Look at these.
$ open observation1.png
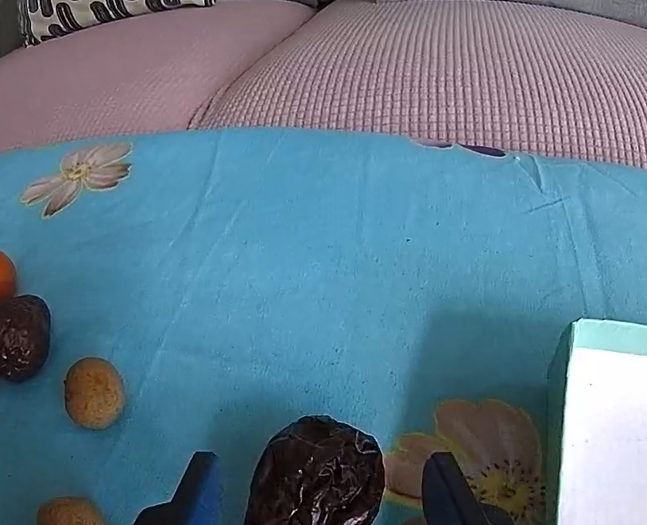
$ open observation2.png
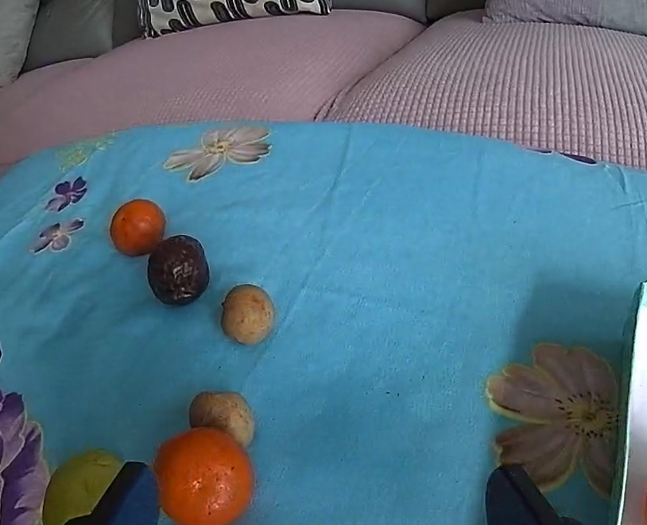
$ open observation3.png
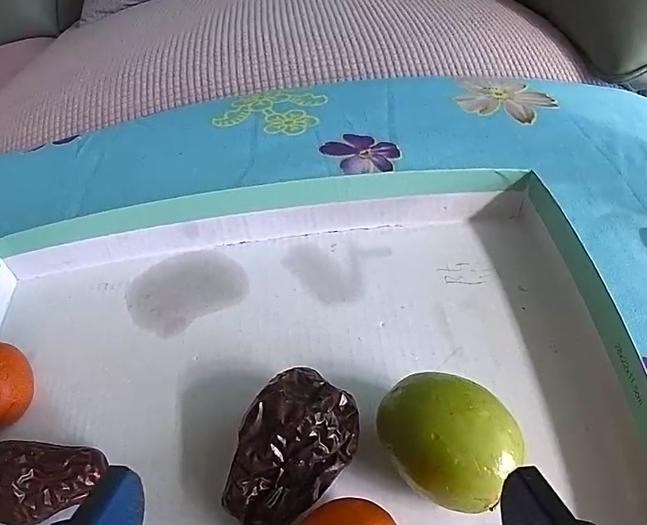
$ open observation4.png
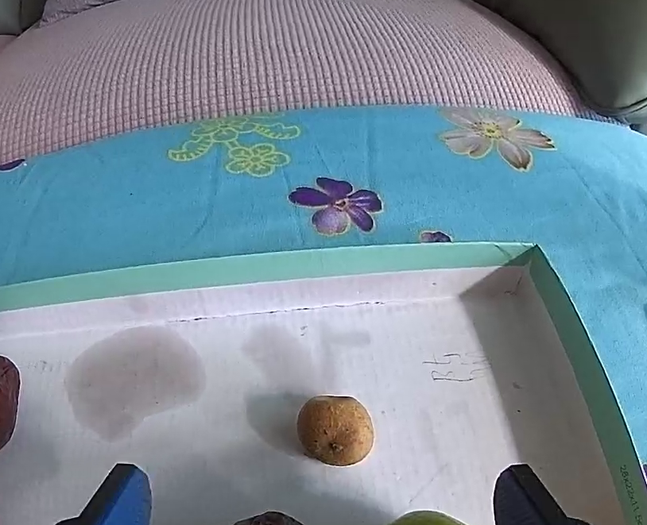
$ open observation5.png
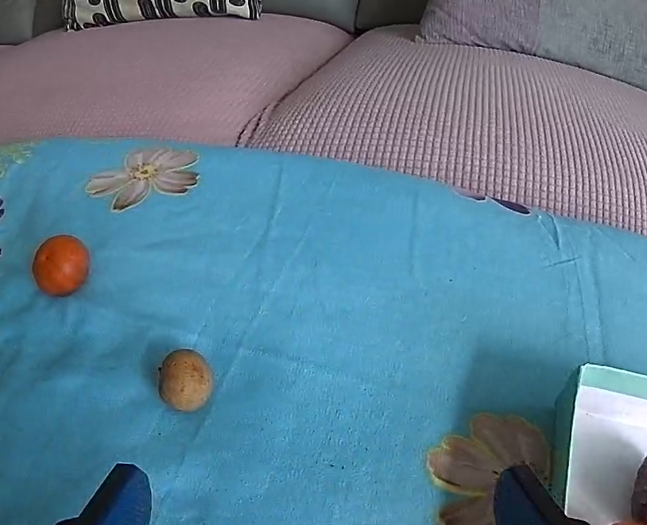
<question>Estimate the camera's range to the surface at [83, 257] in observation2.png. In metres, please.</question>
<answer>0.293</answer>
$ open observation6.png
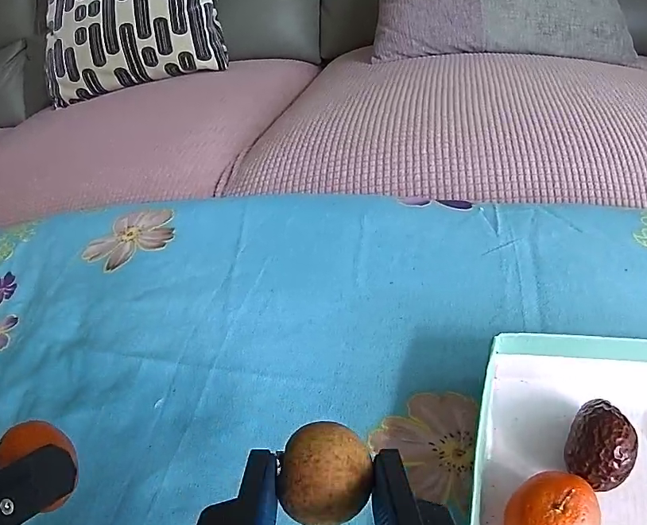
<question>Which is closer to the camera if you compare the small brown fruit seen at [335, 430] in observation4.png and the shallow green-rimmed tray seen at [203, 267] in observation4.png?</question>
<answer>small brown fruit</answer>
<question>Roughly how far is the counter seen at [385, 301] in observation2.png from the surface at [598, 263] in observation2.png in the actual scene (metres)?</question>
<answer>0.111</answer>
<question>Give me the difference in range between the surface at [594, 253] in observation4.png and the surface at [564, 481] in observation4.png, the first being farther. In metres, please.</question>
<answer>0.084</answer>
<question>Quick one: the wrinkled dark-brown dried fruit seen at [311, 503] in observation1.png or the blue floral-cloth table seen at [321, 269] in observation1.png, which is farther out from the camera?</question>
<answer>blue floral-cloth table</answer>
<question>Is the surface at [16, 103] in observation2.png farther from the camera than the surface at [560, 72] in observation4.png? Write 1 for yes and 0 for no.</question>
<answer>1</answer>
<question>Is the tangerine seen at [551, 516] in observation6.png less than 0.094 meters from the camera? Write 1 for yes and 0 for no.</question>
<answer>0</answer>
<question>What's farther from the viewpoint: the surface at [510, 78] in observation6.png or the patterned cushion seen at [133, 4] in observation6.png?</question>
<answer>patterned cushion seen at [133, 4] in observation6.png</answer>
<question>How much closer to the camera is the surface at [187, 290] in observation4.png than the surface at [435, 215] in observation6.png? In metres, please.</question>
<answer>0.153</answer>
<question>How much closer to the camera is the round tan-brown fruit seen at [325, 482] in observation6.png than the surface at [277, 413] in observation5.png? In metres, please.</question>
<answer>0.097</answer>
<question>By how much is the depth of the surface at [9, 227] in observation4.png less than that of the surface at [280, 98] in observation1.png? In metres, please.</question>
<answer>0.133</answer>
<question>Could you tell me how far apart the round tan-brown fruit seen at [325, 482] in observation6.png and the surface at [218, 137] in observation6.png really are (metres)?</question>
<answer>0.545</answer>
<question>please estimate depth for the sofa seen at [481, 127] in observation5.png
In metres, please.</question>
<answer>0.412</answer>
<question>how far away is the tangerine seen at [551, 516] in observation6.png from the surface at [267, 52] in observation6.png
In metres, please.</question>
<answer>0.909</answer>
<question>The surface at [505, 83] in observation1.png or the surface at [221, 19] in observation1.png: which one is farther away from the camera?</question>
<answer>surface at [221, 19] in observation1.png</answer>
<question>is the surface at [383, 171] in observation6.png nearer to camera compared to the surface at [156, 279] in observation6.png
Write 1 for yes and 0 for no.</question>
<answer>0</answer>
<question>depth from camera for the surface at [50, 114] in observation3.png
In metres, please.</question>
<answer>0.404</answer>
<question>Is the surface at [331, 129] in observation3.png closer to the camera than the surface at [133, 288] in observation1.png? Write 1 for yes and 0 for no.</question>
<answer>0</answer>
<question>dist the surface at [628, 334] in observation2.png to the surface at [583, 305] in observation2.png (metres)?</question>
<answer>0.037</answer>
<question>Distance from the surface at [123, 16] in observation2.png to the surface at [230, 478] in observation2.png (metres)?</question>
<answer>1.249</answer>
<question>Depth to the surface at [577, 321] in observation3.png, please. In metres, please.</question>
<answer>0.187</answer>
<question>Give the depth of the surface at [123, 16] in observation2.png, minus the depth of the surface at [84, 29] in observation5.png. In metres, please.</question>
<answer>0.332</answer>
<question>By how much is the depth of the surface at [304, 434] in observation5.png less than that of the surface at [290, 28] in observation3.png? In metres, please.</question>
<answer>0.254</answer>
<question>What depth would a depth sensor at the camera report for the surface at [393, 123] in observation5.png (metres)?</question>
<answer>0.419</answer>
